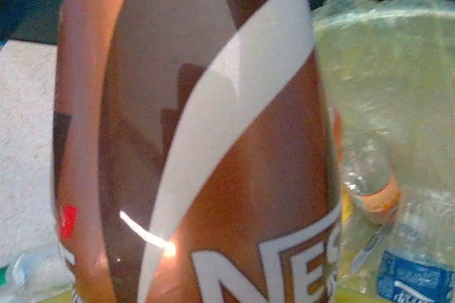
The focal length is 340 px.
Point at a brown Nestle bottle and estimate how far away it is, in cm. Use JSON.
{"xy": [199, 207], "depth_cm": 5.4}
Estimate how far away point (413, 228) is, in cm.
33.1
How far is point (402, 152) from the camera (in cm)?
36.2
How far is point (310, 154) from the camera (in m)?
0.06
